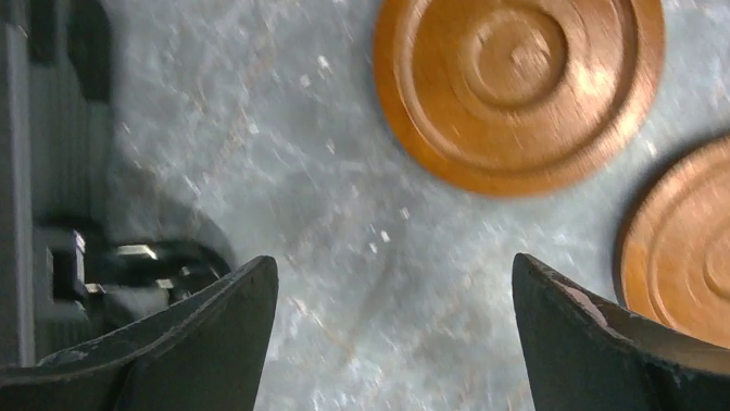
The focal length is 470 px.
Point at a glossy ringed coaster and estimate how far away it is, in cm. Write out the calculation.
Pixel: (520, 26)
Endpoints: (374, 70), (661, 70)
Apparent size = 661 - 374 = 287 px
Real size ≈ 10.9 cm
Depth = focal length · real size / apparent size = 470 · 10.9 / 287 = 17.9 cm
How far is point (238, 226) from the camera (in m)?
0.209
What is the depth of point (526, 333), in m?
0.134
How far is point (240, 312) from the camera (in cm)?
11.3
